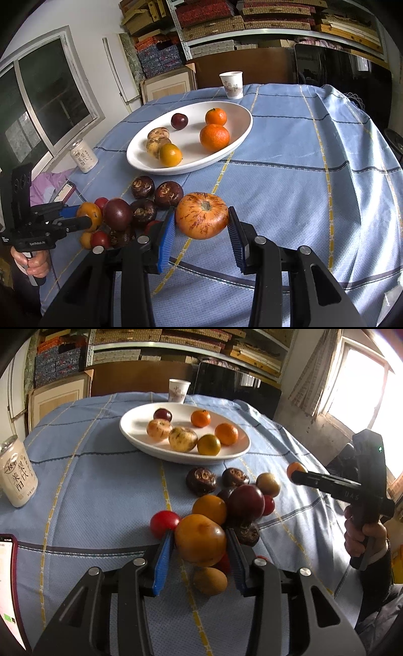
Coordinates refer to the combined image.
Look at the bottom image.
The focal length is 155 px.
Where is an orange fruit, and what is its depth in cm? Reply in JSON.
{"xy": [200, 540], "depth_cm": 10.4}
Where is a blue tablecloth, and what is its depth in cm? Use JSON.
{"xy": [101, 485], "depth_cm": 17.5}
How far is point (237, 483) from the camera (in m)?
0.211
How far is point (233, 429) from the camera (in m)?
0.273
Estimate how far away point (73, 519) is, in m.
0.133
